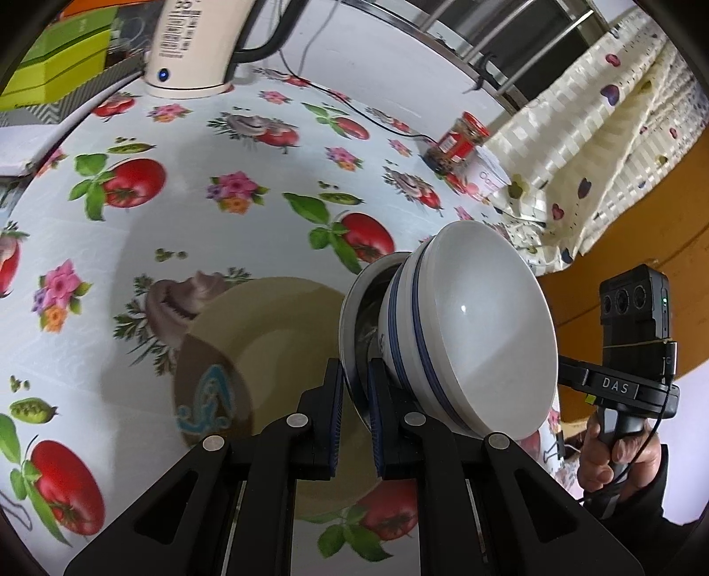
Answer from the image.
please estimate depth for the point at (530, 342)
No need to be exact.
Roughly 0.14 m from the viewpoint.
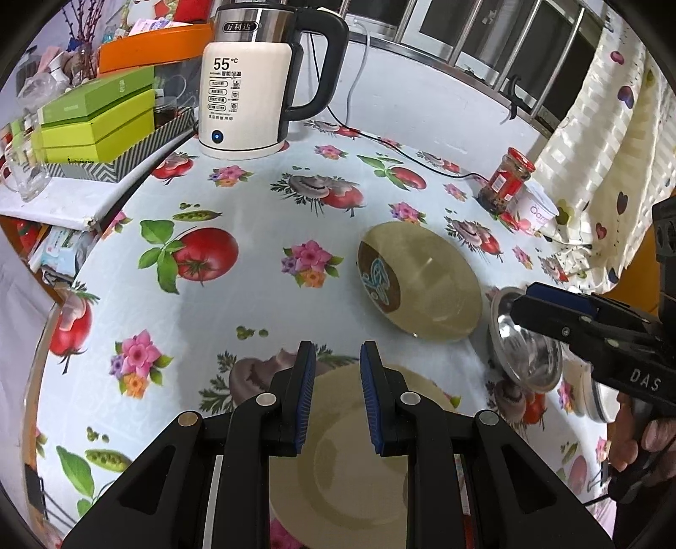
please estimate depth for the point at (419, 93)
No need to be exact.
Roughly 0.48 m from the viewpoint.
